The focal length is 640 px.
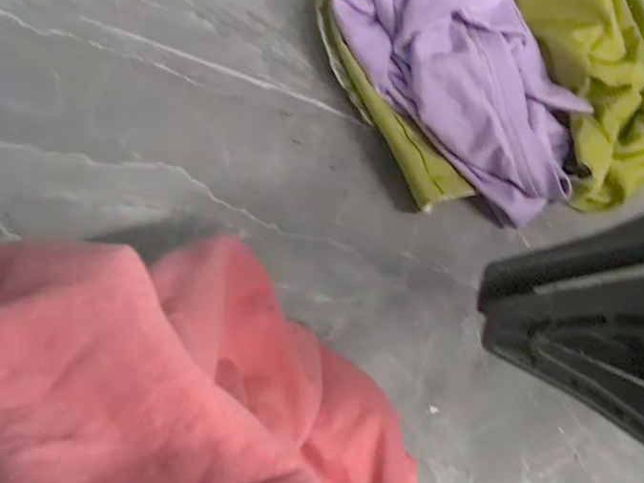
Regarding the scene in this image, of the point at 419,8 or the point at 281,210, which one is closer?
the point at 281,210

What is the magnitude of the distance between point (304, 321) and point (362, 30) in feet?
0.673

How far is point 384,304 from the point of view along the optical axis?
40.1 centimetres

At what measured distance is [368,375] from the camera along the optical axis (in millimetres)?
340

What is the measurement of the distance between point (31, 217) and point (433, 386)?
23.6 centimetres

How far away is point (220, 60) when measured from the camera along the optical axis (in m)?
0.450

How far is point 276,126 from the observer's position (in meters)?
0.440

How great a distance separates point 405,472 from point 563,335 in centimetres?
17.3

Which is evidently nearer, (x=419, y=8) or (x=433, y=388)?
(x=433, y=388)

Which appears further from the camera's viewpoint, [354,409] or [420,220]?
[420,220]

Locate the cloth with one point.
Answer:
[81, 425]

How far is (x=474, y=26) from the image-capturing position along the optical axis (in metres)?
0.477

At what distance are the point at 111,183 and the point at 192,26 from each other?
0.462 ft

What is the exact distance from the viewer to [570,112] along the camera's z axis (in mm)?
480

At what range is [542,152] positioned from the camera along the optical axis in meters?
0.449

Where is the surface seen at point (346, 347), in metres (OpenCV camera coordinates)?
(0.016, 0.059, 0.375)

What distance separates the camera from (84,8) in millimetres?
425

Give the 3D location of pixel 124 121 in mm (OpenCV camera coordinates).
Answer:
(-112, -65, 394)
